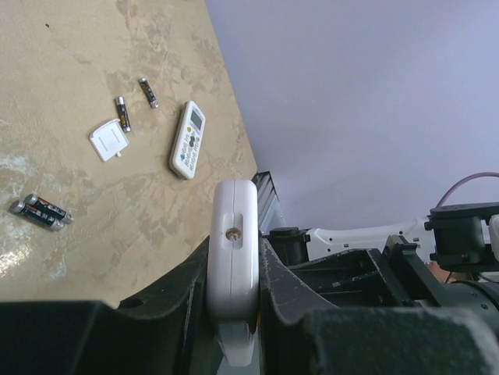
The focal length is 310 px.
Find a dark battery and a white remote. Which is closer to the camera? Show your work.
Dark battery: pixel (32, 199), depth ~ 25.5 cm
White remote: pixel (182, 159), depth ~ 44.5 cm
Compare the depths: 25.5 < 44.5
Answer: dark battery
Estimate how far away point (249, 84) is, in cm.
74.3
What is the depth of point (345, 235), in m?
0.51
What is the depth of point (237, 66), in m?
0.73
